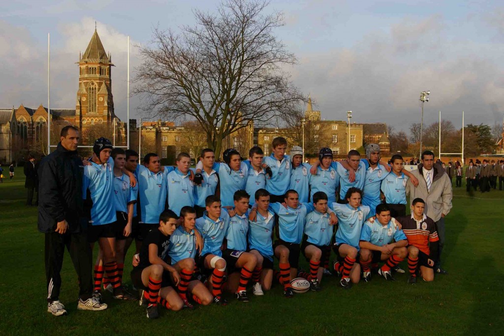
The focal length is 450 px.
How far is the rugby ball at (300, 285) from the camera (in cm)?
642.2
